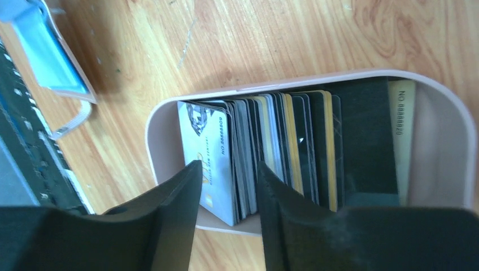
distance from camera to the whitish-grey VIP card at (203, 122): 6.4 inches
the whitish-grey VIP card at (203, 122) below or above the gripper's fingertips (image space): above
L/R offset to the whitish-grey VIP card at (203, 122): 0.7 inches to the left
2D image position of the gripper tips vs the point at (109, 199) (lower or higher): higher
